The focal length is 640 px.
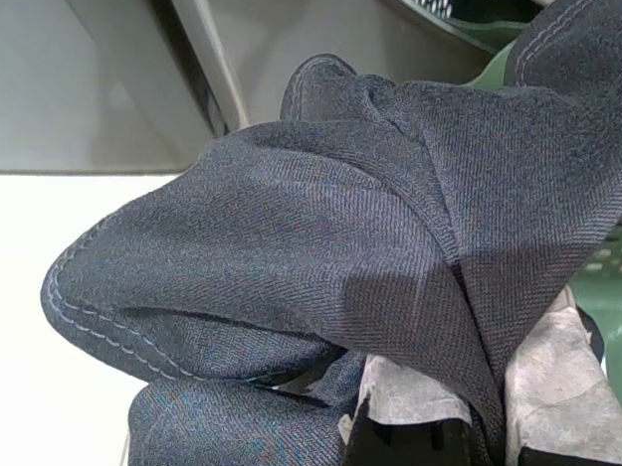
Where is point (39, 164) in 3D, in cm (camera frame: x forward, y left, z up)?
(74.5, 28.3, 7.1)

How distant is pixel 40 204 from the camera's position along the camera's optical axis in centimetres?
77.4

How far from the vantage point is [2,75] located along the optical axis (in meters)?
0.598

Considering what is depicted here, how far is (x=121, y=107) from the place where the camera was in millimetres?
632

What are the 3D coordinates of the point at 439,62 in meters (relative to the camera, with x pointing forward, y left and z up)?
(0.439, -0.087, 0.115)

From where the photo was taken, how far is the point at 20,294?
2.408 ft

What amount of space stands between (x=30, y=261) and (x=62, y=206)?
2.72 inches

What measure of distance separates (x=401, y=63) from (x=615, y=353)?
1.269 feet

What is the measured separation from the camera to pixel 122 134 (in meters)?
0.678

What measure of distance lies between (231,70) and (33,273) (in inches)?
14.16

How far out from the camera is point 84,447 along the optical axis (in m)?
0.659

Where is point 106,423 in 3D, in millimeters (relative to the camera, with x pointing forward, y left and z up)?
(666, 198, -188)

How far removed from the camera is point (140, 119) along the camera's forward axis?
2.129 ft

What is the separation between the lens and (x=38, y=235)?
759mm

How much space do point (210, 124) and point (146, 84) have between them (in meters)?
0.101

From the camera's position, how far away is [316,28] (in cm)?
44.6
